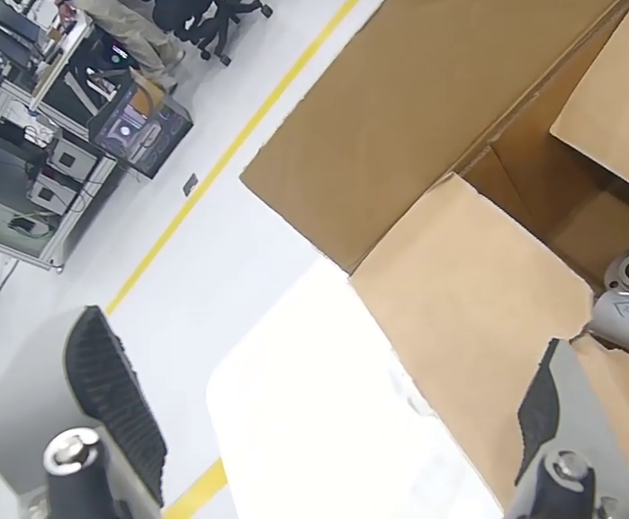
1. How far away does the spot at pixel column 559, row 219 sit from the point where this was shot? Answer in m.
Roughly 0.40 m from the viewpoint.
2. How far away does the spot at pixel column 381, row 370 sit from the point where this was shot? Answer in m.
Roughly 0.50 m from the viewpoint.
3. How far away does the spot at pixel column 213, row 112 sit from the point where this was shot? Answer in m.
Roughly 2.67 m from the viewpoint.
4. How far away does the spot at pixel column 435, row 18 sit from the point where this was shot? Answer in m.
Roughly 0.30 m from the viewpoint.
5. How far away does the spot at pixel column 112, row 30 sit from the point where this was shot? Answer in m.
Roughly 3.08 m from the viewpoint.
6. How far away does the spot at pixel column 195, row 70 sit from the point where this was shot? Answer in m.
Roughly 3.13 m from the viewpoint.
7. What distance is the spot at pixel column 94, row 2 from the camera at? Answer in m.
About 2.91 m from the camera.
